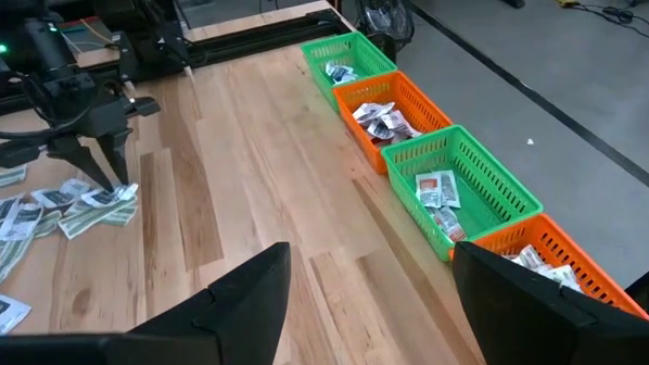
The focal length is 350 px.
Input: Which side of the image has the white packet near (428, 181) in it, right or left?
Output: right
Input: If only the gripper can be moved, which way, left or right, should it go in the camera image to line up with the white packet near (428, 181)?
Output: right
